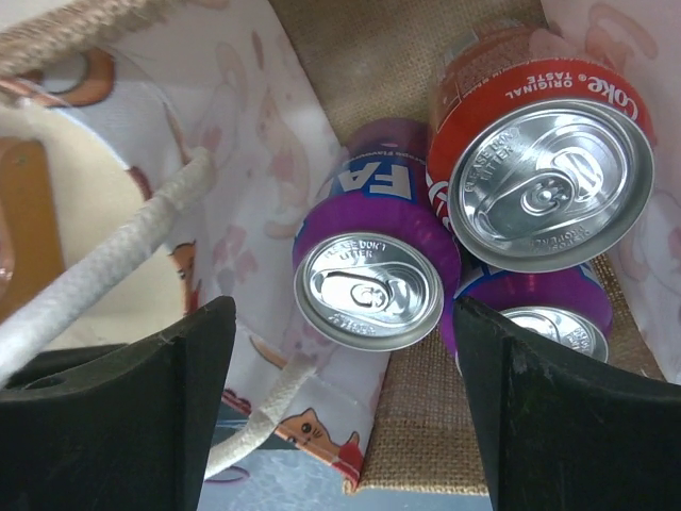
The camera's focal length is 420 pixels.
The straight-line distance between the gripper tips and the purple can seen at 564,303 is 7.6 cm.
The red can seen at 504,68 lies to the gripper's right.
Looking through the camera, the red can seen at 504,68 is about 11.5 cm away.
